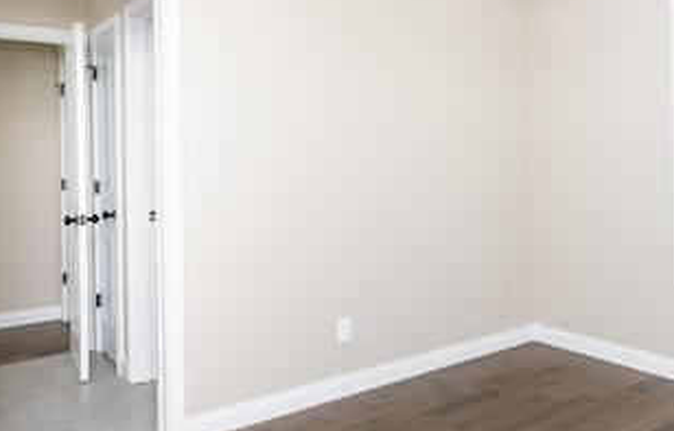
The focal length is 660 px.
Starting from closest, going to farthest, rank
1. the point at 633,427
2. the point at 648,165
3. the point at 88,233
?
the point at 633,427 → the point at 648,165 → the point at 88,233

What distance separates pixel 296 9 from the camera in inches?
144

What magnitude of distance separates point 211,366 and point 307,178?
1.06 meters

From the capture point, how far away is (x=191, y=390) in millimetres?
3528

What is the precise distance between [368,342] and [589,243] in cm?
159

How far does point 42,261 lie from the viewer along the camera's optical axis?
630 centimetres

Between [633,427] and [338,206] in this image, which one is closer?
[633,427]

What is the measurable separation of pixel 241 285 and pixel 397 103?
54.9 inches

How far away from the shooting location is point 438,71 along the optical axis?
4.19 m

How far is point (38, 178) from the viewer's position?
6.20 meters

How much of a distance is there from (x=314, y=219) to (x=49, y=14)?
266 centimetres

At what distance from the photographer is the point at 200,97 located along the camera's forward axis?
11.3ft

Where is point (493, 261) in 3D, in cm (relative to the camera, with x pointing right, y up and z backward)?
(110, -32, -453)

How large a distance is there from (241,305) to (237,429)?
2.00ft

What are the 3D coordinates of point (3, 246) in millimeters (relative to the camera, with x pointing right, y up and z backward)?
(-2626, -208, -6166)

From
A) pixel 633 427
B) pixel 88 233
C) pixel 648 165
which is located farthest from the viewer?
pixel 88 233

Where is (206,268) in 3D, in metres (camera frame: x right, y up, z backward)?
(-0.61, -0.25, -3.54)

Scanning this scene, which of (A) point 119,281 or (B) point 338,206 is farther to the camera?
(A) point 119,281

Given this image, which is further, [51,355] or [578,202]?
[51,355]

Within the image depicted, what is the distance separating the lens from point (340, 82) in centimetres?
383

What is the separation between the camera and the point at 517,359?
4346mm

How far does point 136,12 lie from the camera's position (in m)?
4.20

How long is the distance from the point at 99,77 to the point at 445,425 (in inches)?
133
